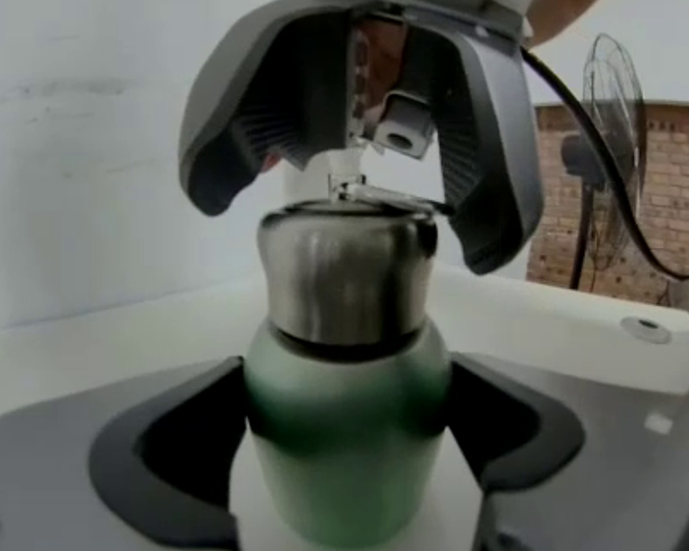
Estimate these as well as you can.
- distance camera the travel cup at (x=344, y=389)
[centimeters] Leave out the unit.
= 8.4
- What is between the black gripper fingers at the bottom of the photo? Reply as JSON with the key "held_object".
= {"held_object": "green bottle with a metallic lid"}
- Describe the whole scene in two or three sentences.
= A green bottle with a metallic lid sits between two black gripper fingers, while a second grey and black gripper-like device reaches in from above, around the lid. Behind them are a pale surface and a white wall, with a brick wall further back on the right.
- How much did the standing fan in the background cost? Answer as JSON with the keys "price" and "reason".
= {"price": null, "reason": "The photo can't show what the fan cost."}
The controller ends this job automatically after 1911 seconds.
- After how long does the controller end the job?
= 1911 seconds
